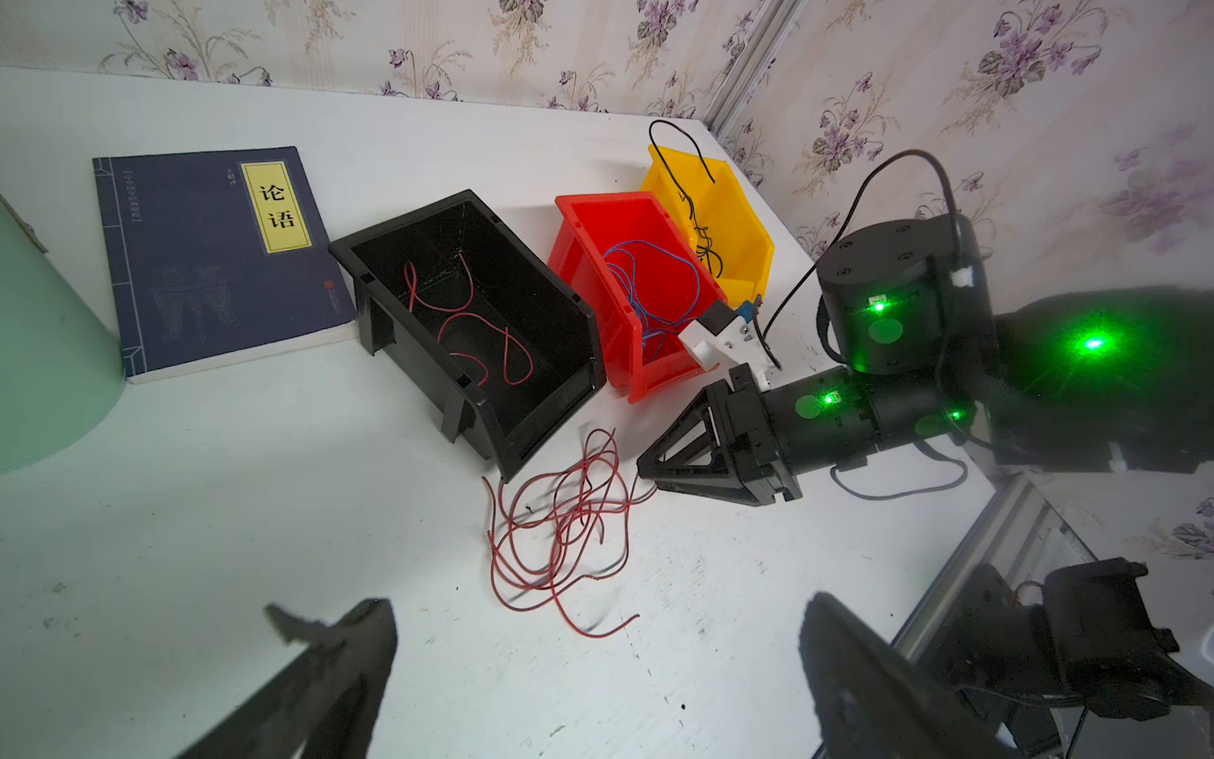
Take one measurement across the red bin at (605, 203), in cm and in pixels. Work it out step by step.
Physical size ~ 18.5 cm
Opposite edges: (592, 194), (687, 378)
Size in pixels = sqrt((687 - 592)**2 + (378 - 194)**2) = 207 px
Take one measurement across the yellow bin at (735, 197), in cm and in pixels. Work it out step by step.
Physical size ~ 19.7 cm
Opposite edges: (660, 146), (768, 284)
Size in pixels = sqrt((768 - 660)**2 + (284 - 146)**2) = 175 px
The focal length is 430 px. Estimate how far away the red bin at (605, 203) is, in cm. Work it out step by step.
Depth = focal length * physical size / size in pixels = 430 * 18.5 / 207 = 38.4 cm
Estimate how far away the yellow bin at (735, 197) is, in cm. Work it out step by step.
Depth = focal length * physical size / size in pixels = 430 * 19.7 / 175 = 48.4 cm
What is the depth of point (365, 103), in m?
0.462
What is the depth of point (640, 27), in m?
0.619
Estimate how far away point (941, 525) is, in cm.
48.6
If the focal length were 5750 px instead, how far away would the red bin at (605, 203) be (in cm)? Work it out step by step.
Depth = focal length * physical size / size in pixels = 5750 * 18.5 / 207 = 513.9 cm
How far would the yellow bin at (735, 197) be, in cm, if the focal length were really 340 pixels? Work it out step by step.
Depth = focal length * physical size / size in pixels = 340 * 19.7 / 175 = 38.3 cm
